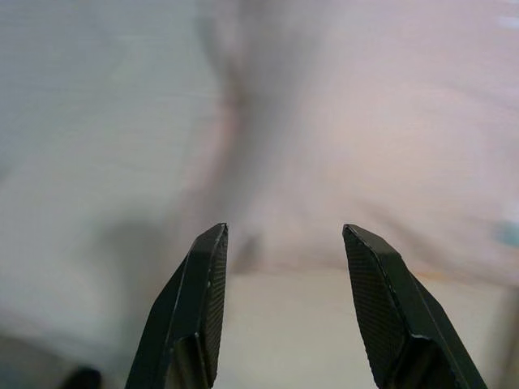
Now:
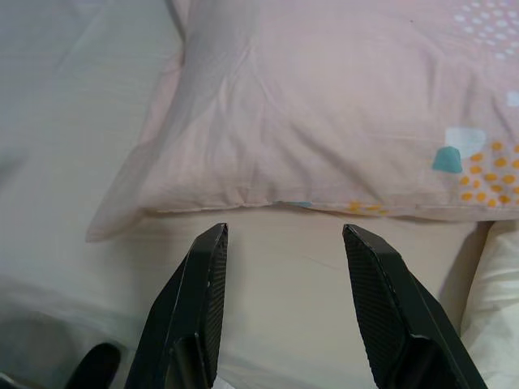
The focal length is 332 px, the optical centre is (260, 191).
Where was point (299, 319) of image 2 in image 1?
out of view
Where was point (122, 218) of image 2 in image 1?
hidden
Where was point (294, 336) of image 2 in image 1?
out of view
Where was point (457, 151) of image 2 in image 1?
out of view
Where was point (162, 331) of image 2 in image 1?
on the gripper
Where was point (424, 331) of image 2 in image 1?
on the gripper
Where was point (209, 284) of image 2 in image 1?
on the gripper
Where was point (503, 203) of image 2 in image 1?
out of view
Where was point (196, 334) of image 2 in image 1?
on the gripper
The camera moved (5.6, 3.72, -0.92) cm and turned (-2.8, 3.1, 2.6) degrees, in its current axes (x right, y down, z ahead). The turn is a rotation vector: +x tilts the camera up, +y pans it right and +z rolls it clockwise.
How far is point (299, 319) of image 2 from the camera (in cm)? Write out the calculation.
In image 1: out of view, so can't triangulate
Depth by eye: about 29.3 cm
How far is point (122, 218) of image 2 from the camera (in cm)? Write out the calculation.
In image 1: hidden, so can't triangulate
Depth by eye: about 27.9 cm
